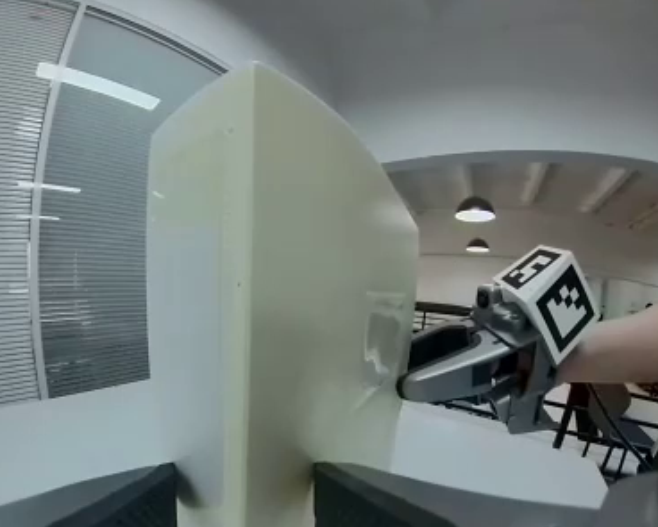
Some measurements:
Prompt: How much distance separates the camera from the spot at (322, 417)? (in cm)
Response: 9.2 cm

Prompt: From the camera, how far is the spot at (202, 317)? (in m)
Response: 0.065 m

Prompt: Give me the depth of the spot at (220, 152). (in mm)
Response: 68 mm

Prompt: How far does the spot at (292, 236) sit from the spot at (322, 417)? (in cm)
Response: 6.7 cm

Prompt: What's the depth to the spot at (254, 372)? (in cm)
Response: 6.3 cm

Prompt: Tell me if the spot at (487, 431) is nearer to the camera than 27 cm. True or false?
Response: false

